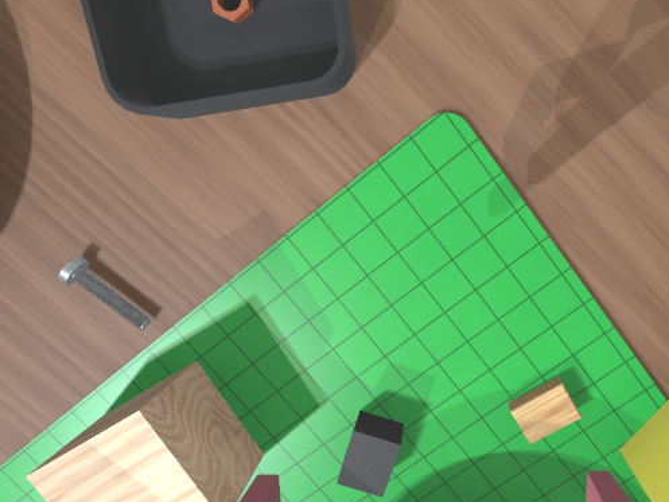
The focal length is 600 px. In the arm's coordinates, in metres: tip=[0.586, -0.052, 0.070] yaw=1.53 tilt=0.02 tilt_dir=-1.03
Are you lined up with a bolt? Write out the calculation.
Bolt: pixel (101, 291)
Going straight down, the gripper lands at: (433, 347)
Offset right in the image ≈ -0.166 m
Offset up in the image ≈ 0.034 m
Image right, in the arm's axes = (cos(yaw), sin(yaw)) = (cos(1.53), sin(1.53)) = (0.041, 0.999)
Image up, in the arm's axes = (-sin(yaw), cos(yaw)) = (-0.999, 0.041)
Move = offset right * image right + offset up * image up = -0.166 * (0.041, 0.999) + 0.034 * (-0.999, 0.041) = (-0.041, -0.164) m
New position = tip + move = (0.586, -0.052) + (-0.041, -0.164) = (0.545, -0.216) m
Distance to move = sqrt((-0.041)^2 + (-0.164)^2) = 0.169 m
Lined up (within 0.02 m)? 0.169 >= 0.02, so no
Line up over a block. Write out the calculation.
Block: pixel (370, 454)
Going straight down, the gripper lands at: (433, 347)
Offset right in the image ≈ -0.032 m
Offset up in the image ≈ -0.047 m
Image right, in the arm's axes = (cos(yaw), sin(yaw)) = (cos(1.53), sin(1.53)) = (0.041, 0.999)
Image up, in the arm's axes = (-sin(yaw), cos(yaw)) = (-0.999, 0.041)
Move = offset right * image right + offset up * image up = -0.032 * (0.041, 0.999) + (-0.047) * (-0.999, 0.041) = (0.046, -0.034) m
New position = tip + move = (0.586, -0.052) + (0.046, -0.034) = (0.632, -0.086) m
Distance to move = sqrt(0.046^2 + (-0.034)^2) = 0.057 m
Lined up before the move (within 0.02 m)? 0.057 >= 0.02, so no
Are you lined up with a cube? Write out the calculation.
Cube: pixel (151, 470)
Going straight down, the gripper lands at: (433, 347)
Offset right in the image ≈ -0.124 m
Offset up in the image ≈ -0.034 m
Image right, in the arm's axes = (cos(yaw), sin(yaw)) = (cos(1.53), sin(1.53)) = (0.041, 0.999)
Image up, in the arm's axes = (-sin(yaw), cos(yaw)) = (-0.999, 0.041)
Move = offset right * image right + offset up * image up = -0.124 * (0.041, 0.999) + (-0.034) * (-0.999, 0.041) = (0.029, -0.125) m
New position = tip + move = (0.586, -0.052) + (0.029, -0.125) = (0.615, -0.177) m
Distance to move = sqrt(0.029^2 + (-0.125)^2) = 0.128 m
Lined up (within 0.02 m)? 0.128 >= 0.02, so no
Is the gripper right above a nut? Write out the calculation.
Nut: pixel (238, 12)
Going straight down, the gripper lands at: (433, 347)
Offset right in the image ≈ -0.083 m
Offset up in the image ≈ 0.160 m
Image right, in the arm's axes = (cos(yaw), sin(yaw)) = (cos(1.53), sin(1.53)) = (0.041, 0.999)
Image up, in the arm's axes = (-sin(yaw), cos(yaw)) = (-0.999, 0.041)
Move = offset right * image right + offset up * image up = -0.083 * (0.041, 0.999) + 0.160 * (-0.999, 0.041) = (-0.163, -0.076) m
New position = tip + move = (0.586, -0.052) + (-0.163, -0.076) = (0.423, -0.128) m
Distance to move = sqrt((-0.163)^2 + (-0.076)^2) = 0.180 m
Lined up (within 0.02 m)? 0.180 >= 0.02, so no
